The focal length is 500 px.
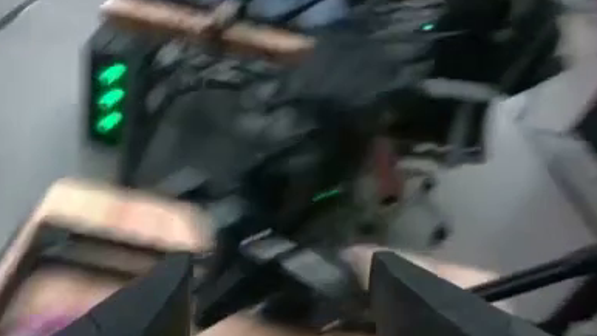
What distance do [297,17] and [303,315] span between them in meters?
1.25

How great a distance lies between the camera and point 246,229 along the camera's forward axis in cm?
35.7

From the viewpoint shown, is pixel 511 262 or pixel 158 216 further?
pixel 511 262

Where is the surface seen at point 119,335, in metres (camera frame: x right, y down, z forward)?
(-0.024, 0.022, 0.064)

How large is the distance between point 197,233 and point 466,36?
154.3 centimetres

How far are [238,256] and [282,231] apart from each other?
1.40 inches

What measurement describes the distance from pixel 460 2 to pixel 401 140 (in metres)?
0.54

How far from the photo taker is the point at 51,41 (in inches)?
117.55

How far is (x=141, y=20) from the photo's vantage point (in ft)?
5.05

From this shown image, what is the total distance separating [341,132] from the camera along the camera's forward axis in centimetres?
35.9

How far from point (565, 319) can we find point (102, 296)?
62.8 centimetres

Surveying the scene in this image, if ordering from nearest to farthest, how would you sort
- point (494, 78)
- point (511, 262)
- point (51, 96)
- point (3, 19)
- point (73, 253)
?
point (73, 253) < point (494, 78) < point (511, 262) < point (51, 96) < point (3, 19)

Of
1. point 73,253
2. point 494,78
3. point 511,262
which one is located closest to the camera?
point 73,253

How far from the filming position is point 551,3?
207.2 cm

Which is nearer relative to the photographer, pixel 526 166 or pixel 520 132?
pixel 526 166

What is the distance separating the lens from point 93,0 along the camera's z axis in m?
3.62

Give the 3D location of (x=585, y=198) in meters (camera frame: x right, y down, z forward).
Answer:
(1.586, 0.177, 2.964)

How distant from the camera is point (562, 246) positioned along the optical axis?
249.8 cm

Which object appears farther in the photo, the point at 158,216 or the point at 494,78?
the point at 494,78

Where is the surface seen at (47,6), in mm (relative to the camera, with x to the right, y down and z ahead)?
(-1760, -1129, 3364)

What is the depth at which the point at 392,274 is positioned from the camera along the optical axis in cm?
9.6

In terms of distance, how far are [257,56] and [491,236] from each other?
1466 millimetres

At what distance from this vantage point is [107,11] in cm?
152.6
